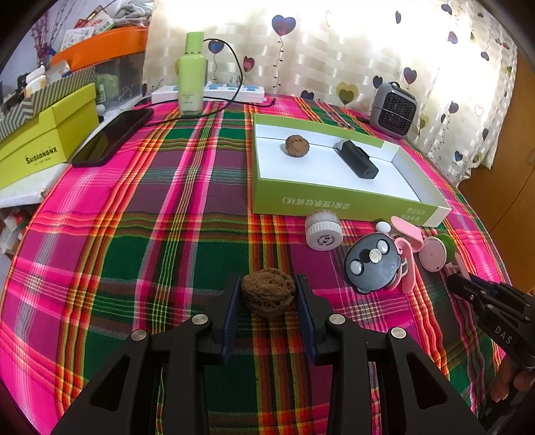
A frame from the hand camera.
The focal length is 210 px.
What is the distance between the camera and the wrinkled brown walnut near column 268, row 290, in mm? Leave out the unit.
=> 102
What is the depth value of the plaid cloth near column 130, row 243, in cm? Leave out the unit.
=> 13.1
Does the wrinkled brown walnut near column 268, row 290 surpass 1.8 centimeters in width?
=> yep
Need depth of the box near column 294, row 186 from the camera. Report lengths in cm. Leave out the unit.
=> 14.7
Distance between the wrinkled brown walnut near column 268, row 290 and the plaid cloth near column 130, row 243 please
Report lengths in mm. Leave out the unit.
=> 110
